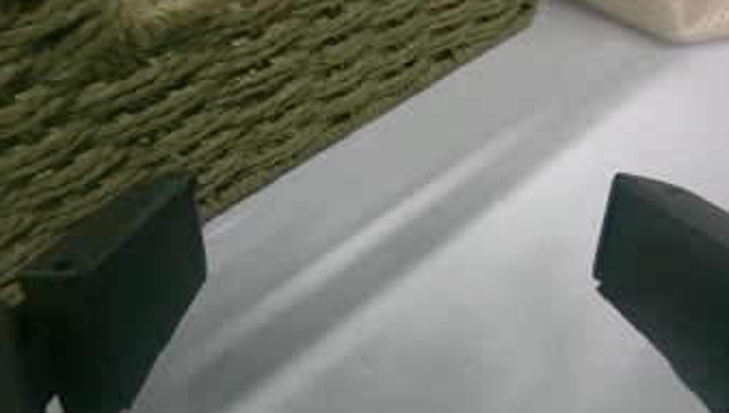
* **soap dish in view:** no
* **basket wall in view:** yes
